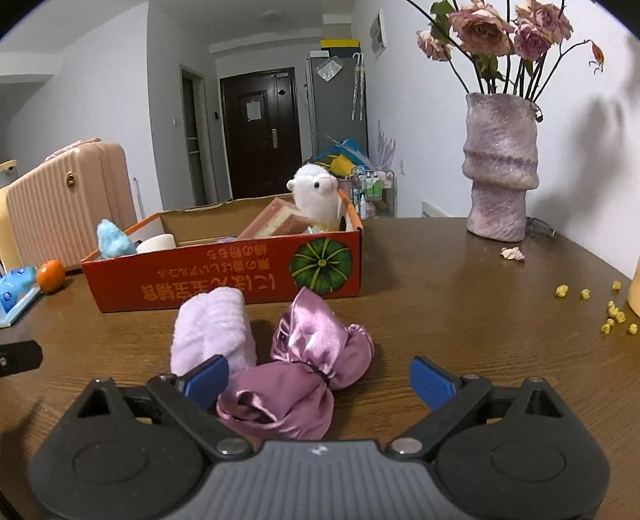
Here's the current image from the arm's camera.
The surface at (273, 57) sits 11 ft from the camera.
The surface at (171, 98) lies at roughly 8 ft from the camera.
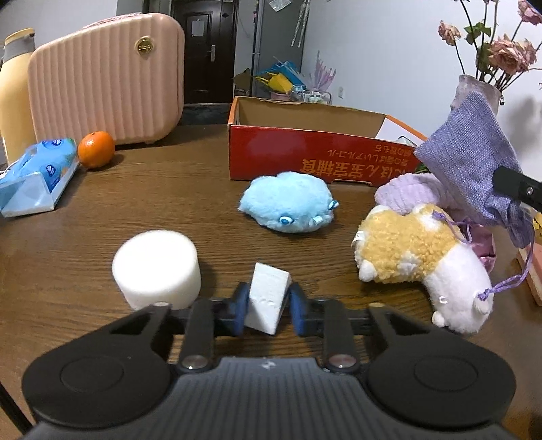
The surface at (381, 41) sits 3 ft from the camera.
The surface at (136, 45) lies at roughly 1 ft from the camera.
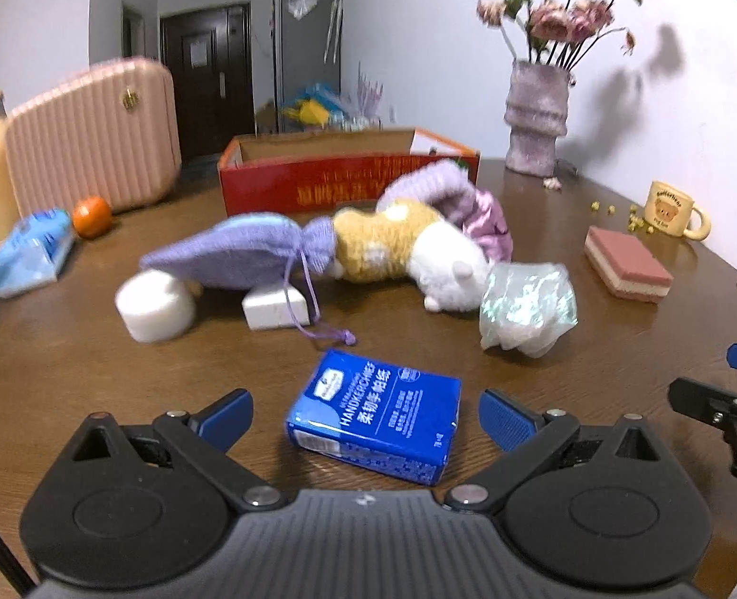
The surface at (363, 119) sits 6 ft from the camera.
The surface at (499, 44) lies at roughly 3 ft from the camera.
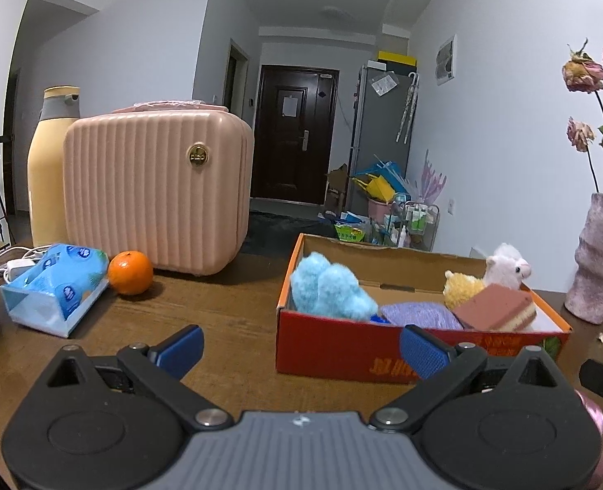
The surface at (348, 237) sits 9 ft from the camera.
The surface at (336, 47) lies at roughly 13 ft from the camera.
